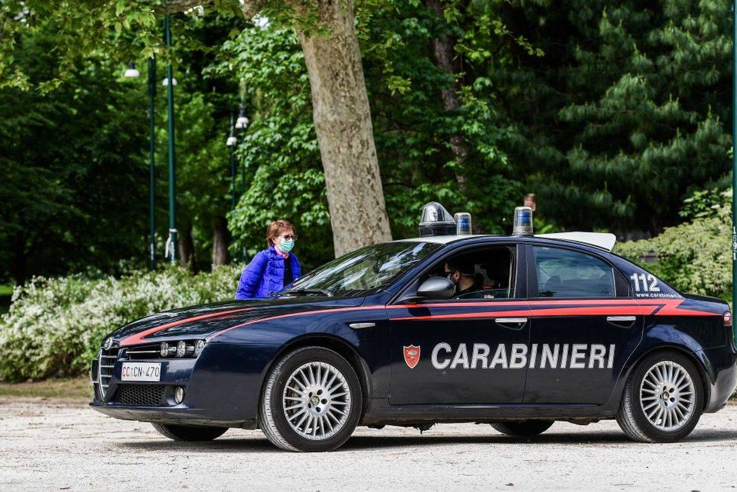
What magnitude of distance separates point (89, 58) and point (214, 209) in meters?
12.6

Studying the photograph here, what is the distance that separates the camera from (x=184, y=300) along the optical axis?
60.3ft

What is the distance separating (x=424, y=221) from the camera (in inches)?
430

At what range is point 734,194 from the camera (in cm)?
1712

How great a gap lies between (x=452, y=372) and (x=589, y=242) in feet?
5.64

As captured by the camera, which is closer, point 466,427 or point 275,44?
point 466,427

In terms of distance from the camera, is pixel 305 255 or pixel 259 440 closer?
pixel 259 440

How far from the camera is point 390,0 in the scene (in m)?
22.1

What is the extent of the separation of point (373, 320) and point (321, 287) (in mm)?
903

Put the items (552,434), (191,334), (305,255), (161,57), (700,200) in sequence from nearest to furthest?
(191,334) → (552,434) → (161,57) → (700,200) → (305,255)

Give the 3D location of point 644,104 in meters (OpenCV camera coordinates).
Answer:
(5.89, -3.02, 28.98)

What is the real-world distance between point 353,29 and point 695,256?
25.8 ft

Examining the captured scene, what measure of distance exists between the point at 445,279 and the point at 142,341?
2.15 meters

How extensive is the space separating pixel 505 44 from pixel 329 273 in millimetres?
22922

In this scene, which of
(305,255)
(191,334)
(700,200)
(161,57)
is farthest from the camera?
(305,255)

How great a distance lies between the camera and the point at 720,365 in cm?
1060

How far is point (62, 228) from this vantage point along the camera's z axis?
44538mm

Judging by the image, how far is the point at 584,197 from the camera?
29587mm

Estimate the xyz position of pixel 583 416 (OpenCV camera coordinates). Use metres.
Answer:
(1.62, 1.29, 10.22)

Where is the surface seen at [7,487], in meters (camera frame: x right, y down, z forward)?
(-2.04, 1.37, 7.64)

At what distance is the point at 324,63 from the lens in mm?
16868

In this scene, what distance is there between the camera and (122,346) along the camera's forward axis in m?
9.41

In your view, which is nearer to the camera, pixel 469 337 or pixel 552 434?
pixel 469 337
